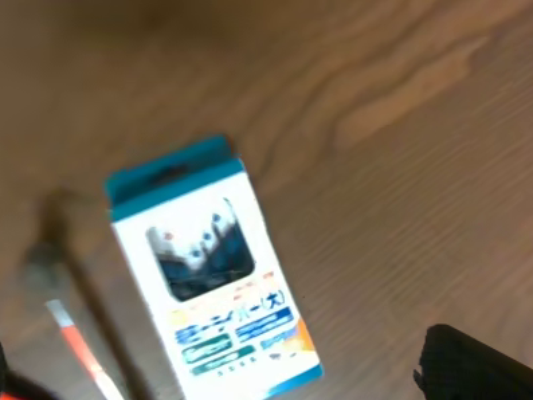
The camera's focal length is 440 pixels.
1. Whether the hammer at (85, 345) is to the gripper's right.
No.
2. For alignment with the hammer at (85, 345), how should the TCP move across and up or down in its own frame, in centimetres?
7.2 centimetres to the left, then 10.9 centimetres down.
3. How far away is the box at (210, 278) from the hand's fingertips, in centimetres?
Approx. 14.0 centimetres.
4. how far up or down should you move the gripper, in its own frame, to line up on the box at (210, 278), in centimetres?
6.4 centimetres down.
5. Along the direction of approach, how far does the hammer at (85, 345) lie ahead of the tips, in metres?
Approx. 0.123 metres.
